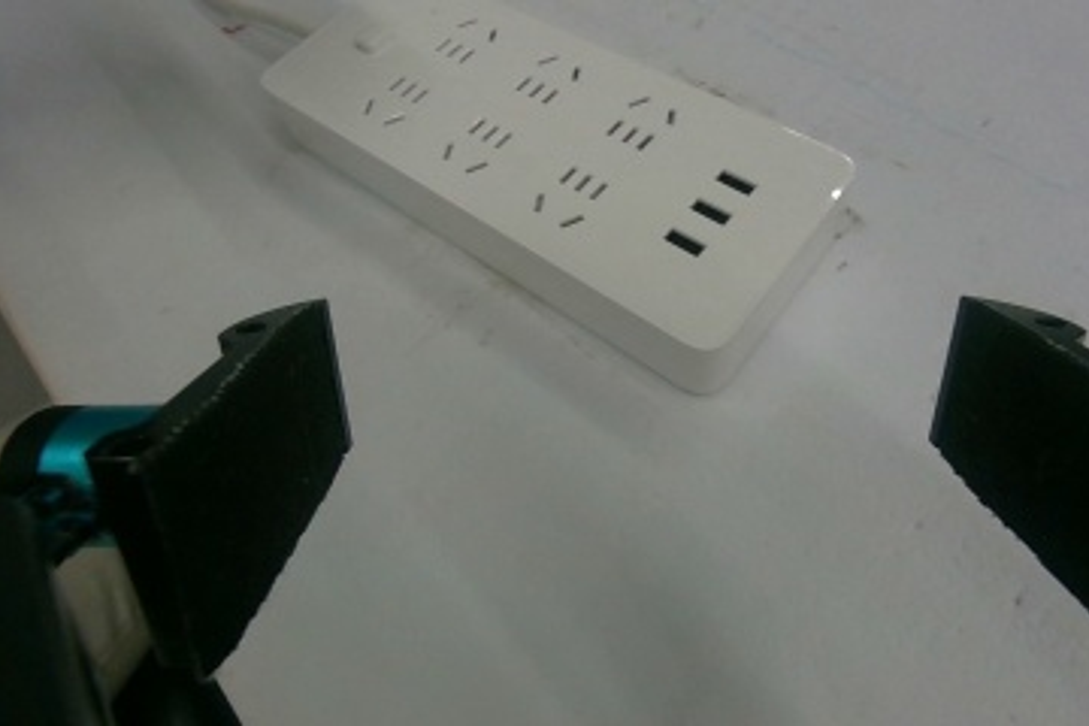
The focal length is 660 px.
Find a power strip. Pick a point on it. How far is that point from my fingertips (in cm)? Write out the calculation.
Where the fingertips would meet: pixel (638, 400), depth ≈ 11.2 cm
Power strip: pixel (642, 201), depth ≈ 20.5 cm
Forward = object depth − fingertip depth = 20.5 − 11.2 = 9.3 cm
Right of the fingertips ≈ 0.9 cm
Down from the fingertips ≈ -5.7 cm
Distance = √(forward² + right² + down²) = √(9.3² + 0.9² + (-5.7)²) = 10.9 cm
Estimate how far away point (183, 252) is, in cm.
25.8
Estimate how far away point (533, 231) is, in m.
0.20
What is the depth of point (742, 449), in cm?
19.5
